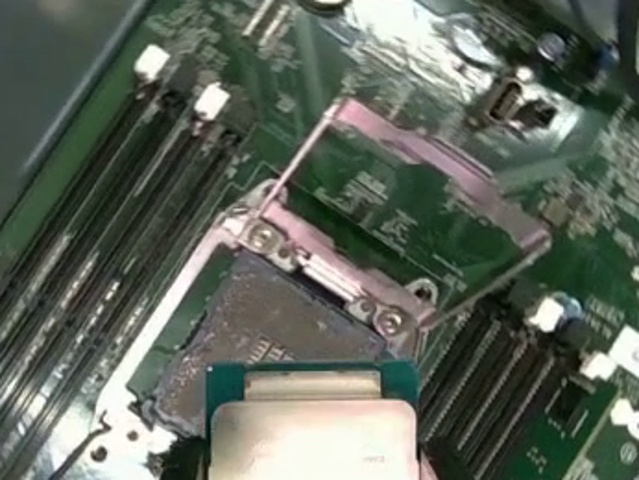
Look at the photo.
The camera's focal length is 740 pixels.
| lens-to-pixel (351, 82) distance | 229 millimetres |
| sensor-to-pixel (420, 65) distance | 231 millimetres |
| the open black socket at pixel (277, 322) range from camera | 225 millimetres |
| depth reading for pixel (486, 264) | 236 millimetres |
